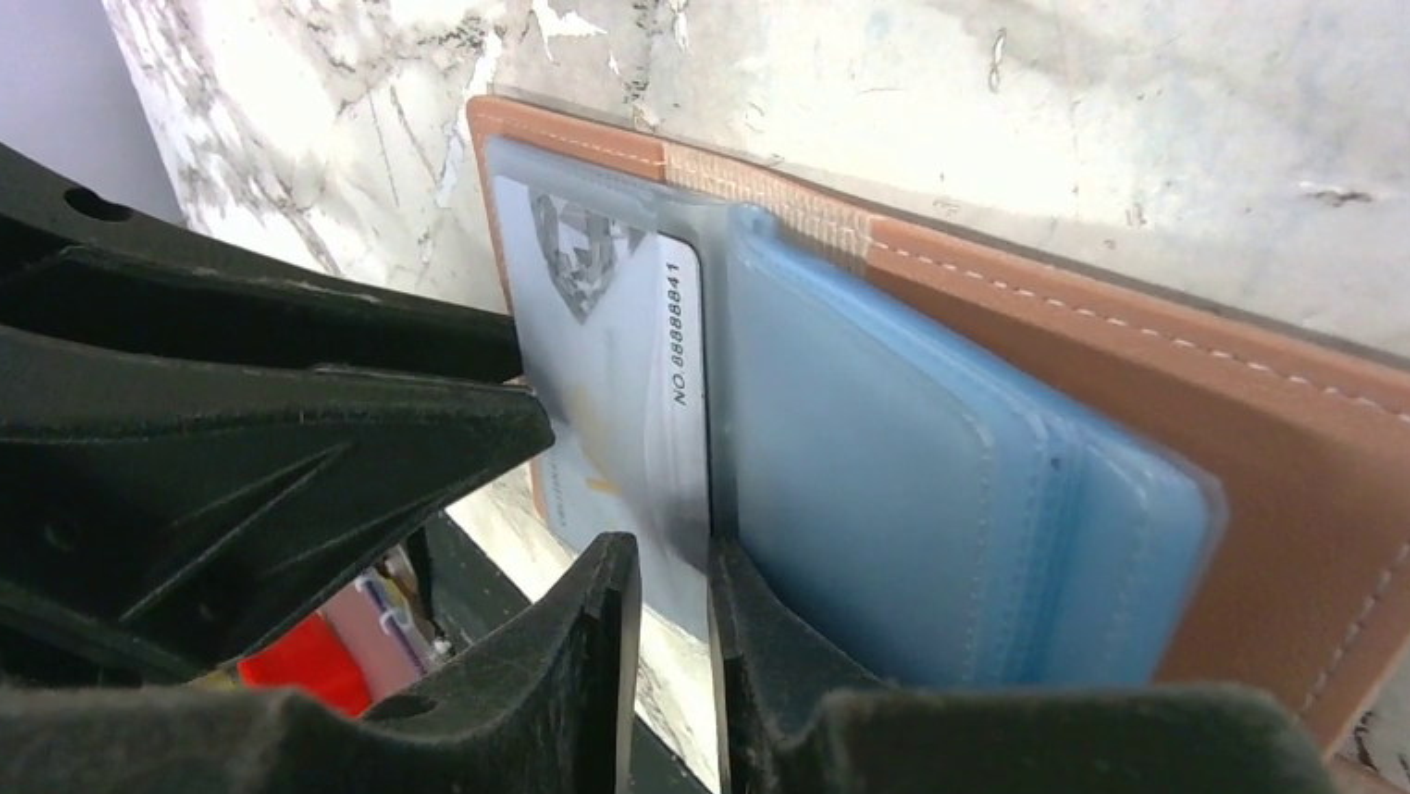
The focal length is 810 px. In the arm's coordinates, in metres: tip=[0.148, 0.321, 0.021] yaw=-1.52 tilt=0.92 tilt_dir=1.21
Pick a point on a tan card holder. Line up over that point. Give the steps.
Tan card holder: pixel (1335, 439)
Going straight down, the gripper lands at: (683, 545)
Offset right in the image ~ 0.084 m
Offset up in the image ~ 0.059 m
Image right, in the arm's axes = (cos(yaw), sin(yaw)) = (cos(-1.52), sin(-1.52)) = (0.051, -0.999)
Image up, in the arm's axes = (-sin(yaw), cos(yaw)) = (0.999, 0.051)
Move = offset right * image right + offset up * image up = 0.084 * (0.051, -0.999) + 0.059 * (0.999, 0.051) = (0.063, -0.081) m
Target = tip + move = (0.148, 0.321) + (0.063, -0.081) = (0.211, 0.240) m
Distance to move = sqrt(0.063**2 + (-0.081)**2) = 0.103 m
Lined up before moving (within 0.02 m)? 0.103 >= 0.02, so no
